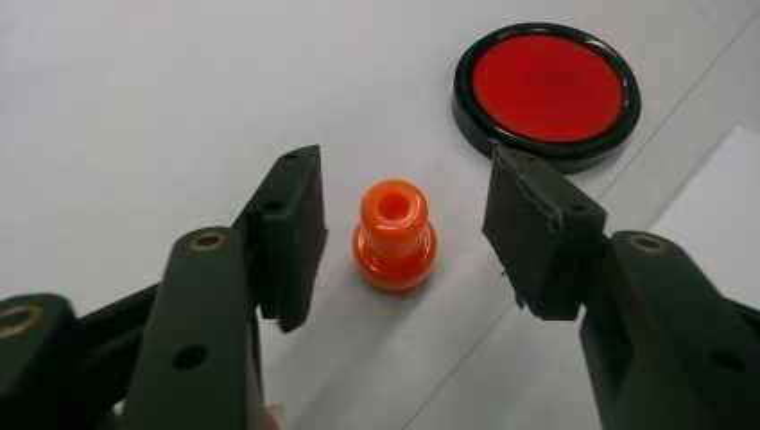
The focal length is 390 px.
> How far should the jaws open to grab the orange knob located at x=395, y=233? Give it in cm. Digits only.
2.5
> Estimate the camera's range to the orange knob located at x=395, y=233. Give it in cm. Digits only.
9.9
